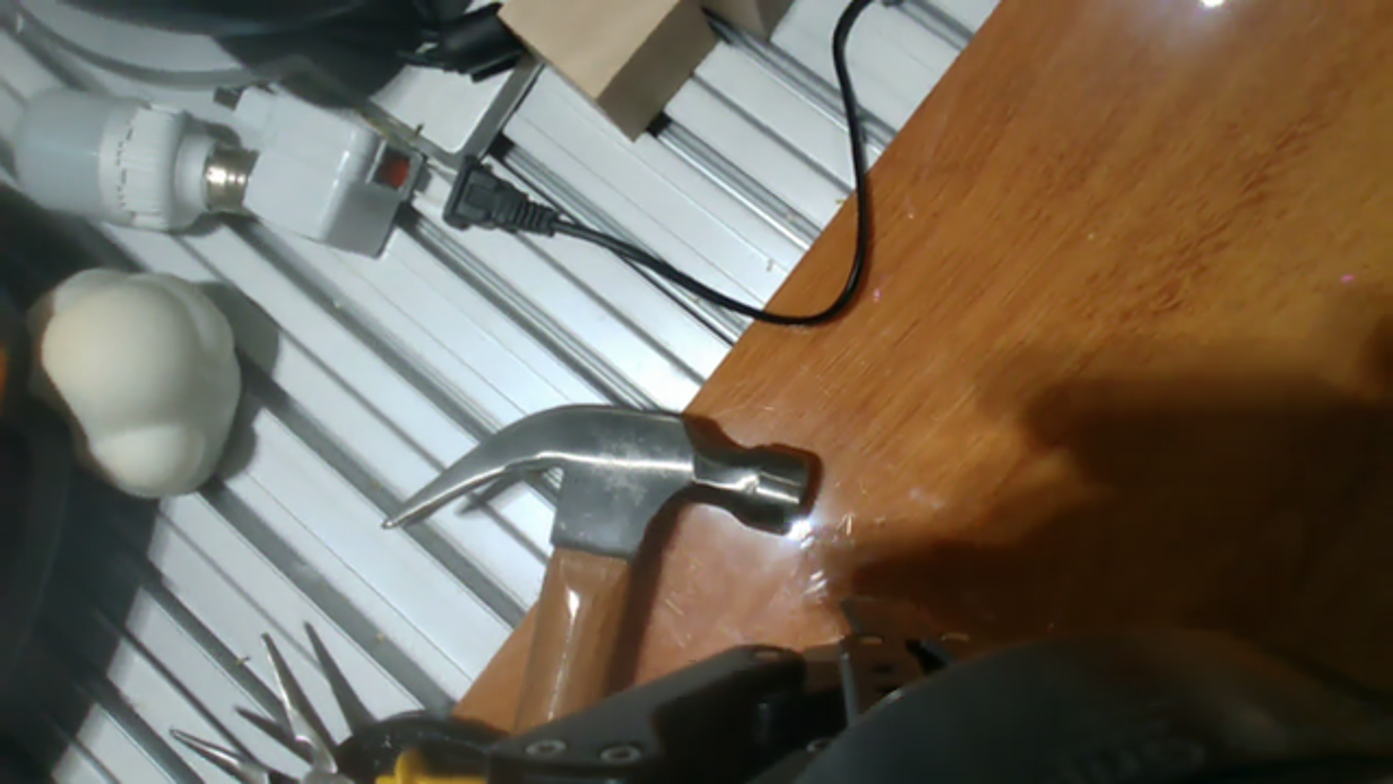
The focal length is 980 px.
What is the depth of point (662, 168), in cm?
37.9
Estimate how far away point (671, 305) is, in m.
0.374
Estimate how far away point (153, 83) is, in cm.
41.6
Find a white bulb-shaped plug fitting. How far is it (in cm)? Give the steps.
Position in the image: (151, 162)
Endpoints: (119, 225), (143, 106)
Span in the image = √((143 − 119)² + (225 − 106)²) = 121 px
Real span ≈ 4.7 cm
Distance from the camera = focal length × real span ÷ span in the image = 980 × 4.7 ÷ 121 = 38.1 cm
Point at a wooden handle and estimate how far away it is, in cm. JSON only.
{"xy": [577, 630], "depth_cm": 32.1}
